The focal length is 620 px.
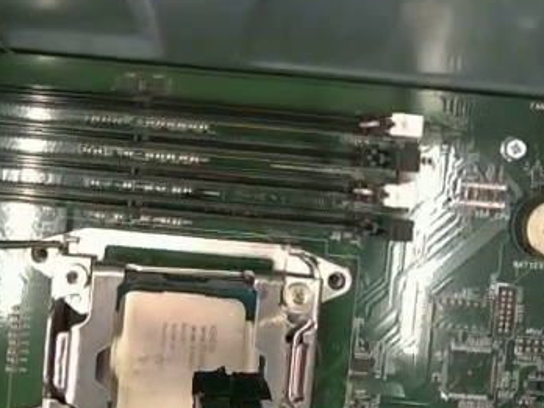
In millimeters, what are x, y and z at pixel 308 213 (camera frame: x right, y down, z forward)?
(11, 3, 200)

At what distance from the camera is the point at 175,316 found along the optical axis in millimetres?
191

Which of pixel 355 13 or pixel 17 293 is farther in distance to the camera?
pixel 17 293

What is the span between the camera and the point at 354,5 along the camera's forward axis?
0.116 m

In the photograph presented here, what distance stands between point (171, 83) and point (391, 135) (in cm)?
6.9

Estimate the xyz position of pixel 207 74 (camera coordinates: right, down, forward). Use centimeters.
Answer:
(-2.1, -4.1, 19.3)

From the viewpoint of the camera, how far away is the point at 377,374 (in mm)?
208

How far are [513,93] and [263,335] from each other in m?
0.107

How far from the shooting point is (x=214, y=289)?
19.4 cm

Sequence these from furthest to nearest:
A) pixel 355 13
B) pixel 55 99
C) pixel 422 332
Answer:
pixel 422 332 → pixel 55 99 → pixel 355 13

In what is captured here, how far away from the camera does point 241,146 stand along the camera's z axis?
0.195m

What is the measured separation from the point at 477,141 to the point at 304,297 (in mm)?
75

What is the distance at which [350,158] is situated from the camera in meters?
0.198

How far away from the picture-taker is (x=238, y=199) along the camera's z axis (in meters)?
0.197

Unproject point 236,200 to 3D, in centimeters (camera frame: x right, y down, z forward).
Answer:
(-1.1, -0.1, 19.7)

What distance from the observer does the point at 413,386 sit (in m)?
0.210

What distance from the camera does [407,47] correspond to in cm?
15.1

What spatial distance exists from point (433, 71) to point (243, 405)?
10.3 centimetres

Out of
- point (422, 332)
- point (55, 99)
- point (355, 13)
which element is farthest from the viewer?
point (422, 332)

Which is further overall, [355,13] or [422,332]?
[422,332]

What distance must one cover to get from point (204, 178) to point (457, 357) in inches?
3.93
